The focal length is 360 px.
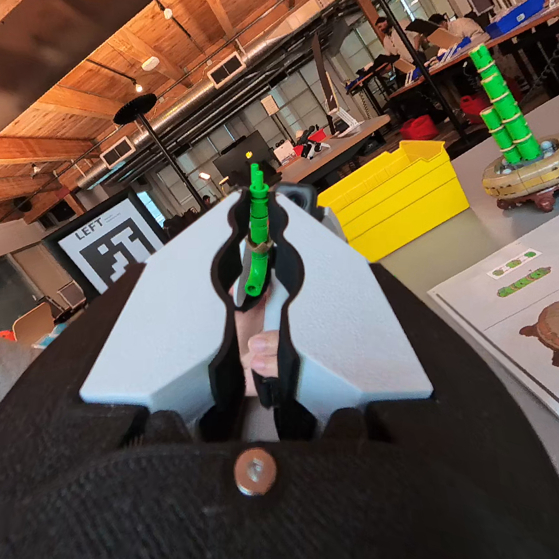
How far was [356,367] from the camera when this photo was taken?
0.073 m

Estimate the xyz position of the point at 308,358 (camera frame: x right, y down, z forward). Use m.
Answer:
(0.005, 0.015, 0.074)

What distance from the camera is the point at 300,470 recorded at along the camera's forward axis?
5.6 cm

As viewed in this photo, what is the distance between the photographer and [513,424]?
0.217ft

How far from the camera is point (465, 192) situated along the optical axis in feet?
1.838

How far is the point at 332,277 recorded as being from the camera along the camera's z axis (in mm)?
91

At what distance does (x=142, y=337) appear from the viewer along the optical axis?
0.076 metres

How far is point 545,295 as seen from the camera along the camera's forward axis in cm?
30.3

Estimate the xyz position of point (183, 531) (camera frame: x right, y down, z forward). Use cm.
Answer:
(-1.2, 3.1, 5.0)

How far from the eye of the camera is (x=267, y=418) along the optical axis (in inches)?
15.56

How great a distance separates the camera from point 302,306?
84mm

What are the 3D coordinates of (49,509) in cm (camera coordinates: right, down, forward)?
(-3.0, 2.9, 5.1)
